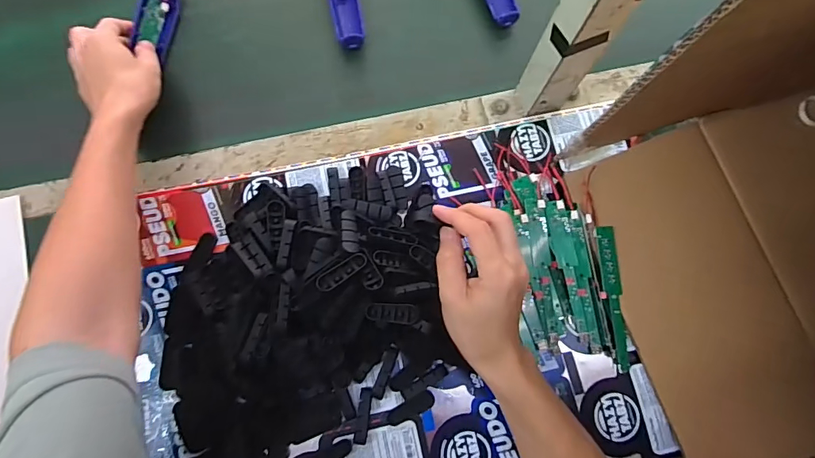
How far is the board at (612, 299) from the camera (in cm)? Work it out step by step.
Edges: (603, 226), (623, 373)
Physical span ≈ 14.7 cm
Apparent span = √((623 − 603)² + (373 − 226)²) = 148 px
Focal length ≈ 450 px
Depth = focal length × physical span / apparent span = 450 × 14.7 / 148 = 44.7 cm
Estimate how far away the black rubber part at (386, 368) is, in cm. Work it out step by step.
Edges: (393, 345), (375, 398)
Physical span ≈ 5.3 cm
Apparent span = √((393 − 375)² + (398 − 345)²) = 56 px
Depth = focal length × physical span / apparent span = 450 × 5.3 / 56 = 42.6 cm
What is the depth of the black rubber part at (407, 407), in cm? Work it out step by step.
Edges: (387, 421), (433, 396)
Physical span ≈ 4.9 cm
Apparent span = √((433 − 387)² + (421 − 396)²) = 52 px
Depth = focal length × physical span / apparent span = 450 × 4.9 / 52 = 42.4 cm
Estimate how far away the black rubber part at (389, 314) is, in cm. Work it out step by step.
Edges: (366, 313), (419, 315)
Physical span ≈ 4.8 cm
Apparent span = √((419 − 366)² + (315 − 313)²) = 53 px
Depth = focal length × physical span / apparent span = 450 × 4.8 / 53 = 40.8 cm
